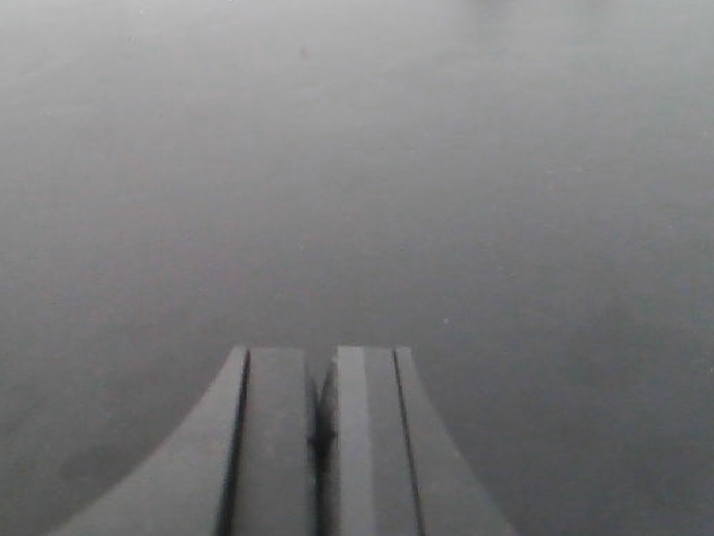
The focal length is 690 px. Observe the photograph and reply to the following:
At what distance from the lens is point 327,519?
0.268 feet

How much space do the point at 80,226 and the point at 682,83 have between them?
41.6 cm

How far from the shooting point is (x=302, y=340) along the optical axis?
12.22 inches

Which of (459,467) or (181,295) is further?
(181,295)

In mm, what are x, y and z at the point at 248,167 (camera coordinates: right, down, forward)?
(-69, -64, 435)

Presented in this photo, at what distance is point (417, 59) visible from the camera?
1.813 feet

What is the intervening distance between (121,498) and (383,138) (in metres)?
0.397

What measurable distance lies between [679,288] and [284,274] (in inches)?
7.33

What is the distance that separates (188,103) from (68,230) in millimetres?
167

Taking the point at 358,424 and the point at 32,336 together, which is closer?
the point at 358,424

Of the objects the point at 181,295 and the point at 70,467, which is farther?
the point at 181,295

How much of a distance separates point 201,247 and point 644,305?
0.220m

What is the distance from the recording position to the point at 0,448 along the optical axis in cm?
26.7

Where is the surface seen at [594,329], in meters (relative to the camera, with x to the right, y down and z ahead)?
(0.103, 0.026, 0.310)

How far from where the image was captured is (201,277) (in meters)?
0.349

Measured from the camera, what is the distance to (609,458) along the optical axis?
25.7cm

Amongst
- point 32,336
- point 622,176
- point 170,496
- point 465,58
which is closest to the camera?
point 170,496

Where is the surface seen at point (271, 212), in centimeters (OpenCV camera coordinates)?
(-4.9, -3.2, 39.5)

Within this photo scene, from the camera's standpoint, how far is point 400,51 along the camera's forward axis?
0.568 metres

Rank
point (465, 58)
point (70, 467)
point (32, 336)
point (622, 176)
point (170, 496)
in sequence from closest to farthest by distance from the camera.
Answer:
point (170, 496) → point (70, 467) → point (32, 336) → point (622, 176) → point (465, 58)

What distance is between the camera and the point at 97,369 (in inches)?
11.80

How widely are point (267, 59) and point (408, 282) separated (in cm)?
31.3

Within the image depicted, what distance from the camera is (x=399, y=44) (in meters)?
0.580
